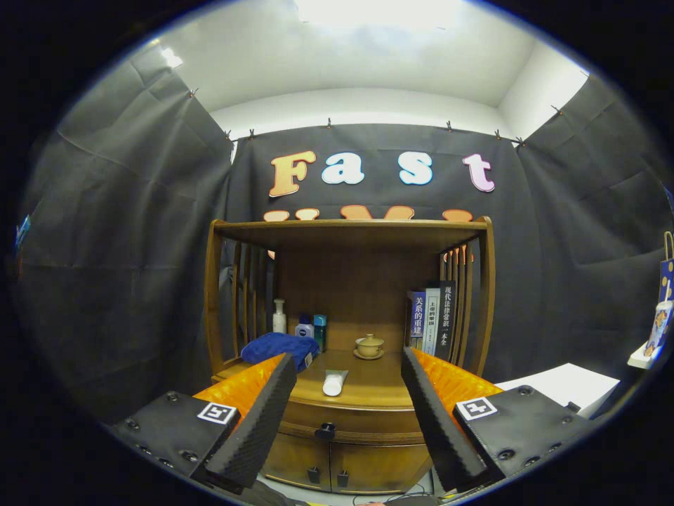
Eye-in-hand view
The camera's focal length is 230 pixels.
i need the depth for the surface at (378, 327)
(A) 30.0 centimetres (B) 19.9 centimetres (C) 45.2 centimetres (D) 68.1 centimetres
(D) 68.1 centimetres
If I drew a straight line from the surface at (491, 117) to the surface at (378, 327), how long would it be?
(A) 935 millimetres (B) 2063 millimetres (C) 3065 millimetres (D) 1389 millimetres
(B) 2063 millimetres
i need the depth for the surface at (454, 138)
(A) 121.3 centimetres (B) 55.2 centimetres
(A) 121.3 centimetres
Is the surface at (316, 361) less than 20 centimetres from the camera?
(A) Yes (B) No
(B) No
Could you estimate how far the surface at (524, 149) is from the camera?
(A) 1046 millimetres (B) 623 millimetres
(A) 1046 millimetres
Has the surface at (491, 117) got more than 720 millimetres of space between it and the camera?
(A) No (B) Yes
(B) Yes
